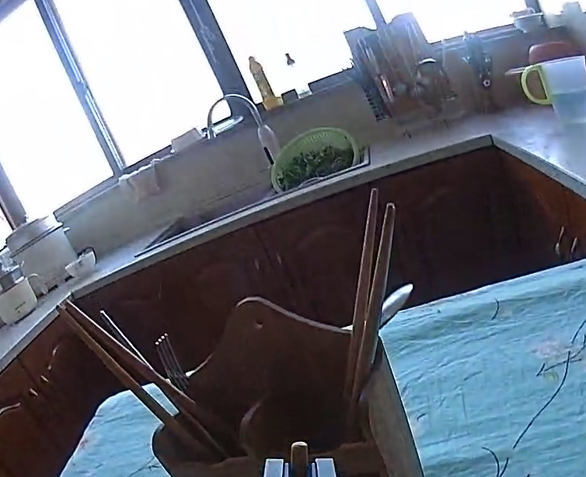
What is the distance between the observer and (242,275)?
56.14 inches

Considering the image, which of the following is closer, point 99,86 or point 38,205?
point 99,86

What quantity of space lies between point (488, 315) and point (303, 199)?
87.0 cm

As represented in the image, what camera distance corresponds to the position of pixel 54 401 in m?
1.27

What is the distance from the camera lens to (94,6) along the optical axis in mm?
1931

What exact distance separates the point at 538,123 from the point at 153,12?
1.63 meters

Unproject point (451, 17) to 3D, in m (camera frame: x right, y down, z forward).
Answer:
(0.621, -0.925, 1.724)

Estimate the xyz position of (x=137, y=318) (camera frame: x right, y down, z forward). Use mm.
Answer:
(-519, 252, 1520)

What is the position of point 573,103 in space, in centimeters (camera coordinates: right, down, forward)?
(66.3, -36.4, 98.6)

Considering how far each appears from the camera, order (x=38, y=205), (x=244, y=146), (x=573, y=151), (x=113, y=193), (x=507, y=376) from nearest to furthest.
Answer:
1. (x=507, y=376)
2. (x=573, y=151)
3. (x=244, y=146)
4. (x=113, y=193)
5. (x=38, y=205)

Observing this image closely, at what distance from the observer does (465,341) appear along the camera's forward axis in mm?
469

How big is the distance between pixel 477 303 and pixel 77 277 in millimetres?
1603

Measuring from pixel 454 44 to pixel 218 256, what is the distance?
1.06 metres

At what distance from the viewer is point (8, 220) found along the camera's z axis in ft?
7.27

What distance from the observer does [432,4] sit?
172.2 cm

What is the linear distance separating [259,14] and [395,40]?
0.65 meters

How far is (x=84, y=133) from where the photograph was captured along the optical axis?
6.943 feet

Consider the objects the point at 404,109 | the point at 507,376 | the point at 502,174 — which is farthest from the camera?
the point at 404,109

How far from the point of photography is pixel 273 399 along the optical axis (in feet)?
0.90

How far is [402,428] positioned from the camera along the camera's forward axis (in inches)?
10.82

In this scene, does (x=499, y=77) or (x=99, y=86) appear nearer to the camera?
(x=499, y=77)

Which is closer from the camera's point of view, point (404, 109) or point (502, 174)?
point (502, 174)

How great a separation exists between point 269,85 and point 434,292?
99.0 centimetres
